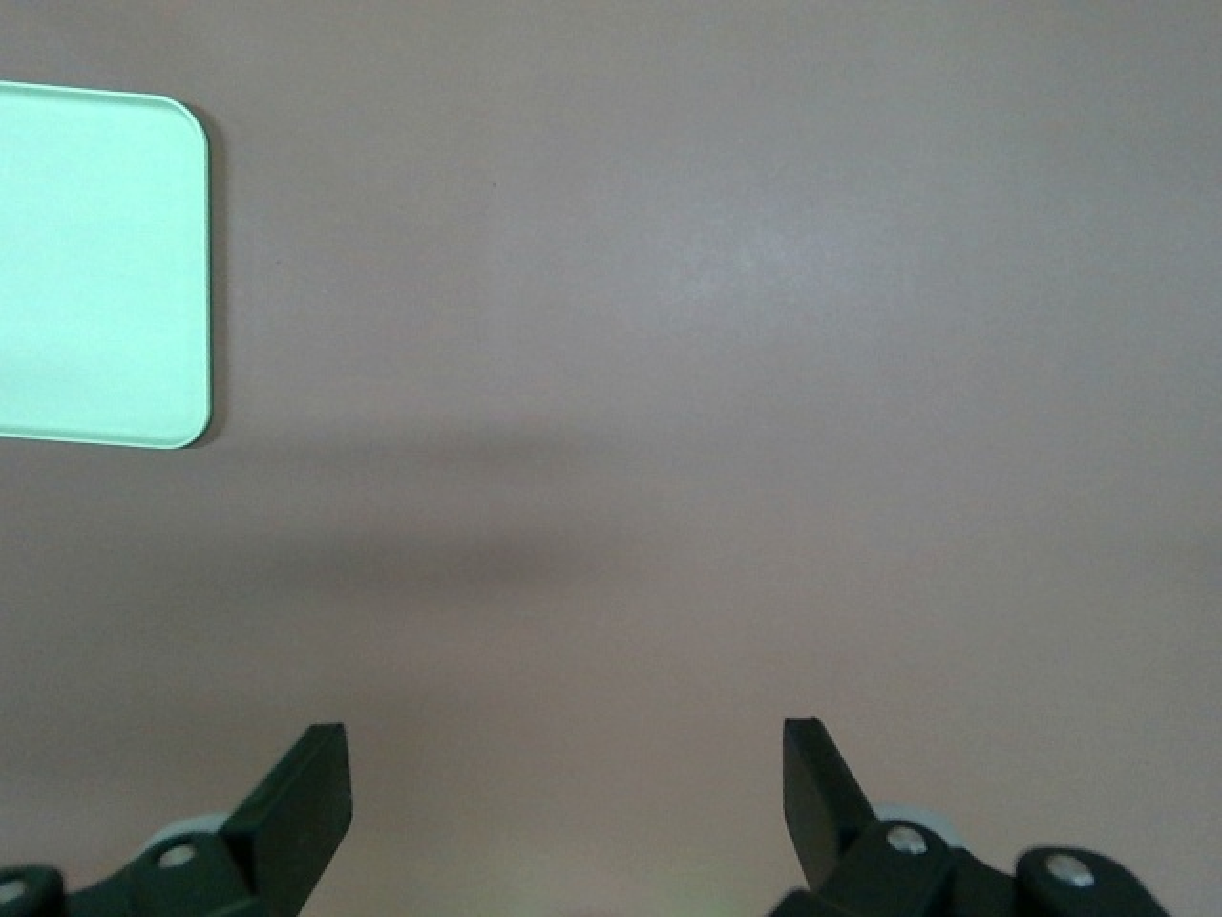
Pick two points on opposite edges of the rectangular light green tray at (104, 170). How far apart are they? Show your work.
True span ≈ 26.6 cm
Edges: (105, 92), (105, 442)
Span in pixels = 442 − 92 = 350 px
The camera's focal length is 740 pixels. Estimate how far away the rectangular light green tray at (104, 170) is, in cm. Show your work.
Depth = focal length × true span / span in pixels = 740 × 26.6 / 350 = 56.2 cm
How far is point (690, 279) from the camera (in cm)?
57.3
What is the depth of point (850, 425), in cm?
59.1
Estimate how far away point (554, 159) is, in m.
0.559
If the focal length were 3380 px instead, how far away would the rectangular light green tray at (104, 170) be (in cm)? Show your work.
Depth = focal length × true span / span in pixels = 3380 × 26.6 / 350 = 256.9 cm
